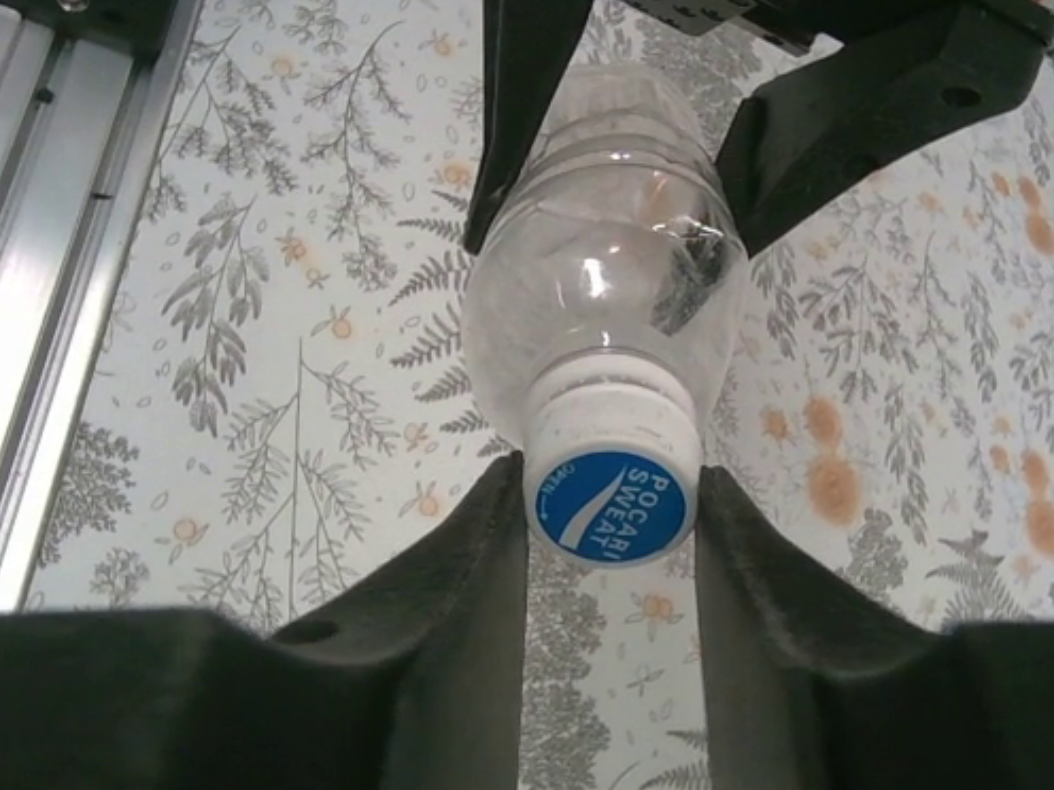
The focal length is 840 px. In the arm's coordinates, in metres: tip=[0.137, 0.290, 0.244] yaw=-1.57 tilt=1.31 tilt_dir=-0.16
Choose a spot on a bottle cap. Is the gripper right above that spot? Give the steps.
Bottle cap: at (608, 487)
Spot straight below the gripper: (617, 484)
Error right in the image ≈ -0.008 m
Error up in the image ≈ -0.005 m
Image right, in the arm's axes = (cos(yaw), sin(yaw)) = (cos(-1.57), sin(-1.57)) = (0.001, -1.000)
Image up, in the arm's axes = (-sin(yaw), cos(yaw)) = (1.000, 0.001)
Move = error right × image right + error up × image up = -0.008 × (0.001, -1.000) + (-0.005) × (1.000, 0.001) = (-0.005, 0.008) m
Goal = tip + move = (0.137, 0.290) + (-0.005, 0.008) = (0.132, 0.298) m
Distance to move = √((-0.005)² + 0.008²) = 0.009 m
Lined up (within 0.02 m)? 0.009 < 0.02, so yes
